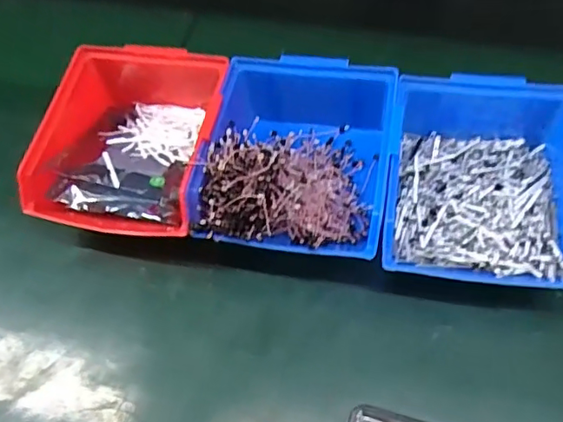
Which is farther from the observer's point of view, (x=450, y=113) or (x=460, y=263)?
(x=450, y=113)

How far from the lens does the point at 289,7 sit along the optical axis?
156.3cm

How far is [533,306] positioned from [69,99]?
35.4cm

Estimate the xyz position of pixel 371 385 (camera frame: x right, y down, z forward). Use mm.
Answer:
(55, 108, 327)

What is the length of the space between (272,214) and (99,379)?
15.3cm

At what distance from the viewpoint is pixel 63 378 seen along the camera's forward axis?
0.351 meters

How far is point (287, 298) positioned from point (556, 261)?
17.4cm

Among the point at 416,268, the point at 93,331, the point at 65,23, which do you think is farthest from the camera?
the point at 65,23

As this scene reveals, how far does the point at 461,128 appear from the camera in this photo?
40.3cm

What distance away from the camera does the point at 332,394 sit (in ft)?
1.075

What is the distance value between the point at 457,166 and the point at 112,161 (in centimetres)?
24.2

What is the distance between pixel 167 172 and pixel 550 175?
0.268 meters

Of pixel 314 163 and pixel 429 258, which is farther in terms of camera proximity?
pixel 314 163

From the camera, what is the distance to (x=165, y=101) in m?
0.447

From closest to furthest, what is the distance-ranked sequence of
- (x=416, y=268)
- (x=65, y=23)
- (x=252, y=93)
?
(x=416, y=268)
(x=252, y=93)
(x=65, y=23)

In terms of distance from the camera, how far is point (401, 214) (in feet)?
1.202

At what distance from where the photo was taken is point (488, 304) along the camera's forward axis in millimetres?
347

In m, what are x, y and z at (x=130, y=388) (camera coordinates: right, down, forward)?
(-0.095, 0.112, 0.343)

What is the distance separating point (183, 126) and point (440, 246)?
0.213 m

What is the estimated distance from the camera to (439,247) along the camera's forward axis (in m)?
0.353

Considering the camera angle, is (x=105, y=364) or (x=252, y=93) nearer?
(x=105, y=364)

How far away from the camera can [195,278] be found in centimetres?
38.1

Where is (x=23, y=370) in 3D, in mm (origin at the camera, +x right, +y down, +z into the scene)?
(-167, 103, 353)
